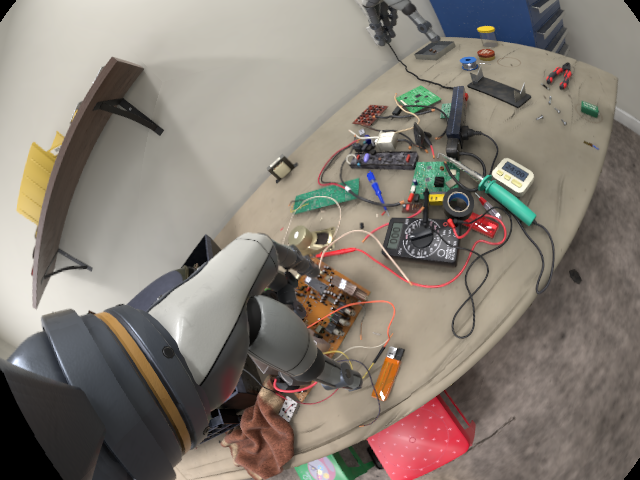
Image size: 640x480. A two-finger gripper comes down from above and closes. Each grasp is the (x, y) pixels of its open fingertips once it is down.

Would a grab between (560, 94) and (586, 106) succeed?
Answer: No

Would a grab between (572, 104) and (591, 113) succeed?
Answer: No

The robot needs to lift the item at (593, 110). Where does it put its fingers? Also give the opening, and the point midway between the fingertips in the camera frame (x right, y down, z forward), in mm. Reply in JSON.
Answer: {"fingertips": [[576, 105], [603, 118]], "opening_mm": 75, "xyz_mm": [580, -275, 191]}

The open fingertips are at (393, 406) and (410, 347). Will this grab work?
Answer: No

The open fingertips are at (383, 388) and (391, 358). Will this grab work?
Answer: No

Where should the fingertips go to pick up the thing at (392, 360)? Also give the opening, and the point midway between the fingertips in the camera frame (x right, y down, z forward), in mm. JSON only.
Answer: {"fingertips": [[376, 368], [404, 378]], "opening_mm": 45, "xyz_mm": [99, 190, 284]}

